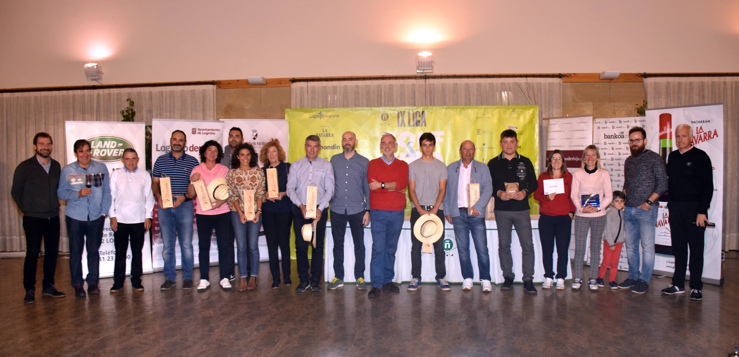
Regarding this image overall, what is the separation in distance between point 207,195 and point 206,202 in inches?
2.9

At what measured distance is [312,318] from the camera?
11.5 feet

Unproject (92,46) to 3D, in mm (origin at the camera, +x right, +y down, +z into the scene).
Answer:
(-4917, -2347, 7293)

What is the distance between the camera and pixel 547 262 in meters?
4.28

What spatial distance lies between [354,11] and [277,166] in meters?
3.87

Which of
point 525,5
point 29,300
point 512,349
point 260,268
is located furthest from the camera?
point 525,5

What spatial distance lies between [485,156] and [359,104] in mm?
2284

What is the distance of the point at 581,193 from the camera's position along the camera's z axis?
4.30 m

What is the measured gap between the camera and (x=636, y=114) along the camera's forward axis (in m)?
6.79

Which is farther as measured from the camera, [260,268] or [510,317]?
[260,268]

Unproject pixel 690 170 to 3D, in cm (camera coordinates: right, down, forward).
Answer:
(313, -8, 399)

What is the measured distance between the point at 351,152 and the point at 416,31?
3.61 metres

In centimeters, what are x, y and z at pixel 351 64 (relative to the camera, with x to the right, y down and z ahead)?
(-31, -195, 700)

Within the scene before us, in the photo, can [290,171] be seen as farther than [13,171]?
No

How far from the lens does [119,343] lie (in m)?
3.04

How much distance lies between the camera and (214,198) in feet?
13.8

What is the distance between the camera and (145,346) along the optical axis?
2965 millimetres

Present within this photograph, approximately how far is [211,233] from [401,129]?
3.12 m

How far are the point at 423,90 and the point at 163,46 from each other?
4592mm

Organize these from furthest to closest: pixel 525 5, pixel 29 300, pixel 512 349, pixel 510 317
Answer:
pixel 525 5 → pixel 29 300 → pixel 510 317 → pixel 512 349

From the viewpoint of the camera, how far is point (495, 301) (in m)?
3.91

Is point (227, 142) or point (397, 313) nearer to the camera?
point (397, 313)

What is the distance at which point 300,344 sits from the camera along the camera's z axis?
2.97m
